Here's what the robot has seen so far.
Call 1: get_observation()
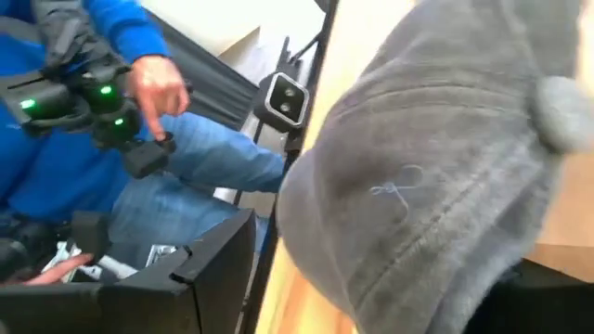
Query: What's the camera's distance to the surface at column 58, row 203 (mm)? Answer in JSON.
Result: {"answer_mm": 560}
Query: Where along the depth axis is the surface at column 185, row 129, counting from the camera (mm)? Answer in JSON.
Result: {"answer_mm": 742}
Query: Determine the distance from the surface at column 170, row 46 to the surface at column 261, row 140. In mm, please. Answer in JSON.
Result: {"answer_mm": 830}
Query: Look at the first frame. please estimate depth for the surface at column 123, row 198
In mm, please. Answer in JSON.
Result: {"answer_mm": 639}
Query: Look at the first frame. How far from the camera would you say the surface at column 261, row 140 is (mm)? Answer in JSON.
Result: {"answer_mm": 2091}
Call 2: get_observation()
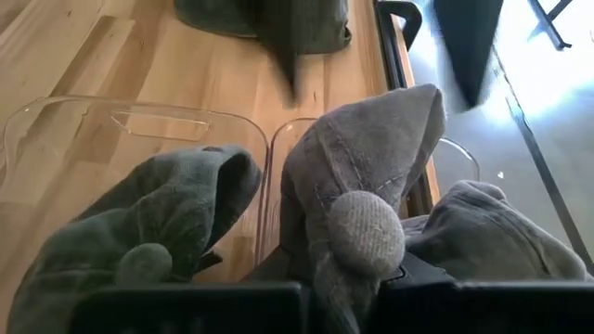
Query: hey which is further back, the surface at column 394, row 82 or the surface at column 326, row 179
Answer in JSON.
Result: {"answer": "surface at column 394, row 82"}
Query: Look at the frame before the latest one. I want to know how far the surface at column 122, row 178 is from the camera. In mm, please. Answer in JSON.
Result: {"answer_mm": 629}
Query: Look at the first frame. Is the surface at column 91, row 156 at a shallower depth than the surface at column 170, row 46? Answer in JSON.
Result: {"answer": true}
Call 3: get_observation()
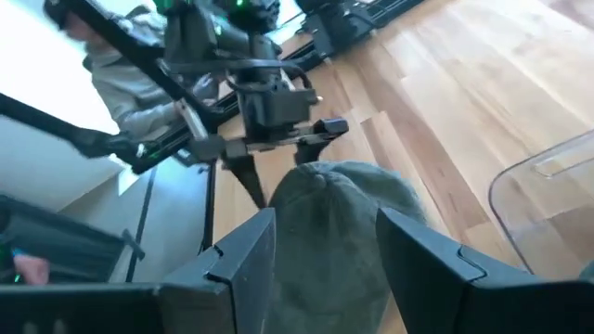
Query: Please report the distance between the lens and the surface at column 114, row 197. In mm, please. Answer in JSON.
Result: {"answer_mm": 2742}
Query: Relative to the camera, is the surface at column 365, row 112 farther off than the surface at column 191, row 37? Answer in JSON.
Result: {"answer": true}
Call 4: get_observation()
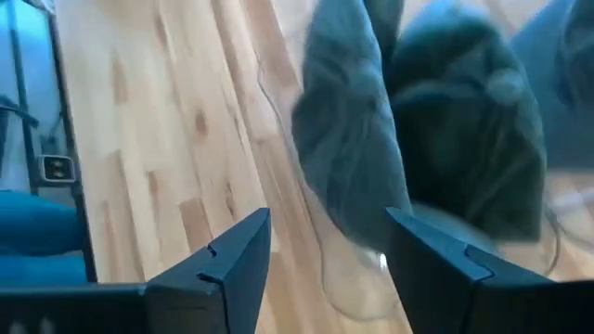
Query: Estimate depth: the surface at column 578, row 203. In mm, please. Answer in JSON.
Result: {"answer_mm": 278}
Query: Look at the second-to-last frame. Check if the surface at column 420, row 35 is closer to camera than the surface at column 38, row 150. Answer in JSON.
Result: {"answer": true}
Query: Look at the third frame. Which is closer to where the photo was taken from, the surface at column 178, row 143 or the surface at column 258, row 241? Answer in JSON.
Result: {"answer": "surface at column 258, row 241"}
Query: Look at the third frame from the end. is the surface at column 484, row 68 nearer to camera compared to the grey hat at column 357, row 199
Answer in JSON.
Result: {"answer": false}
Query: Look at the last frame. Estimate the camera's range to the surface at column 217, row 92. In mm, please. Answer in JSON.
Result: {"answer_mm": 425}
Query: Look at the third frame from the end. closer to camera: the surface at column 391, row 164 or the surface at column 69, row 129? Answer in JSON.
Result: {"answer": "surface at column 391, row 164"}
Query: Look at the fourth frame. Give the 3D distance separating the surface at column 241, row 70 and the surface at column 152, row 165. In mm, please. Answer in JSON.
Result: {"answer_mm": 198}
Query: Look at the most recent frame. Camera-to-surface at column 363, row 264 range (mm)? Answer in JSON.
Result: {"answer_mm": 338}
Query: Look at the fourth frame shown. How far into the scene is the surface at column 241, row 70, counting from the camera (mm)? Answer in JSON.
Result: {"answer_mm": 415}
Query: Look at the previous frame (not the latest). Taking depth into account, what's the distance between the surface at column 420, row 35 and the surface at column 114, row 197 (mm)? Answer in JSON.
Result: {"answer_mm": 2983}
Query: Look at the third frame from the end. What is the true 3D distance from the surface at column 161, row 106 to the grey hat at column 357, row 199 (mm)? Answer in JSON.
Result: {"answer_mm": 340}
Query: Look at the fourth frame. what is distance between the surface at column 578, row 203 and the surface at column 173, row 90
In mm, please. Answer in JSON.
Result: {"answer_mm": 510}
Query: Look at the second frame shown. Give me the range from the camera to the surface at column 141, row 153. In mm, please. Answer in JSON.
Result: {"answer_mm": 314}
